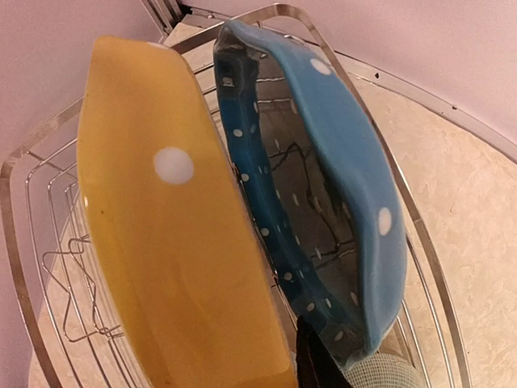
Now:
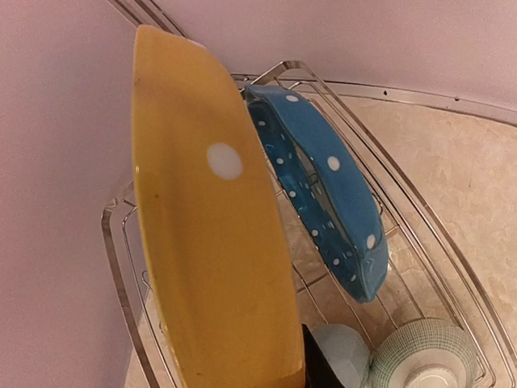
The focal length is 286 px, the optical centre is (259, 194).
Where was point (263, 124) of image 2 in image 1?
[230, 82]
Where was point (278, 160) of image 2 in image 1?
[235, 132]
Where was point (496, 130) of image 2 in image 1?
[489, 156]
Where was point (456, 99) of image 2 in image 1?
[454, 108]
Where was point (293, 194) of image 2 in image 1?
[246, 177]
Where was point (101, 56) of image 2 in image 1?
out of view
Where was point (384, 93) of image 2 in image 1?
[376, 75]
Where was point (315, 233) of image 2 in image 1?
[265, 232]
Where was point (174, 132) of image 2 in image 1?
moved
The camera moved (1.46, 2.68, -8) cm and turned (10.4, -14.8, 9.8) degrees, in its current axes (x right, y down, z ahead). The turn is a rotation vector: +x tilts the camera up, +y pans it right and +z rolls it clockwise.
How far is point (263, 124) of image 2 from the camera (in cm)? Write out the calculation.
Same point in image 1: (230, 82)
Lens distortion: too large to triangulate
Estimated depth: about 27.4 cm
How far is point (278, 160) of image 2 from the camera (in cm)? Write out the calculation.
Same point in image 1: (235, 132)
Lens distortion: small
Corrected for the turn = (235, 132) rotated by (-10.4, 14.8, -9.8) degrees = (303, 183)
Parallax in x = 303 - 278 = 25 px
Pixels from centre = 303 - 259 = 44 px
Depth = (focal length * move right - pixels from centre * move ahead) / parallax = (286 * 1.46 - 44 * (-8)) / 25 = (417.56 - (-352)) / 25 = 769.56 / 25 = 30.8 cm
